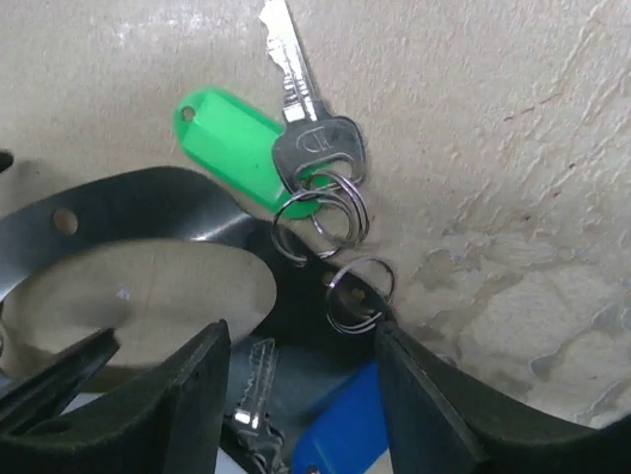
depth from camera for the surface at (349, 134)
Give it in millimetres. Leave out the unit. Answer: 140
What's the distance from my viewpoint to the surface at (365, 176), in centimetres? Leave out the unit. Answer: 14.3
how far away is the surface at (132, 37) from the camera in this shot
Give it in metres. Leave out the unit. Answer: 0.149
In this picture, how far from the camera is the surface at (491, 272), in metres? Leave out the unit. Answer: 0.141
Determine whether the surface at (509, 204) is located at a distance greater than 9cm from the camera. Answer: Yes.
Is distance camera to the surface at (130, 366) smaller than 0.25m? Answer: Yes.
